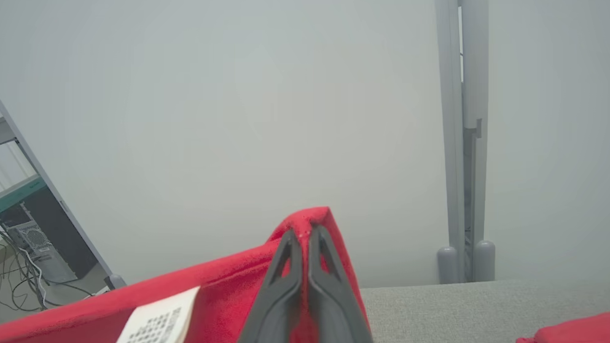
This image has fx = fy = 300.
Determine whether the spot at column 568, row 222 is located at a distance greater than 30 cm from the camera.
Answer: Yes
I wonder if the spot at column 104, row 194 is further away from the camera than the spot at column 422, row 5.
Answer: Yes
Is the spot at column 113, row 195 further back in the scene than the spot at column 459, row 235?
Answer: Yes
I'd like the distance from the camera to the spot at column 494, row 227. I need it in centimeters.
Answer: 59 cm
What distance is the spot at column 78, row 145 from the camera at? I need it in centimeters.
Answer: 71 cm
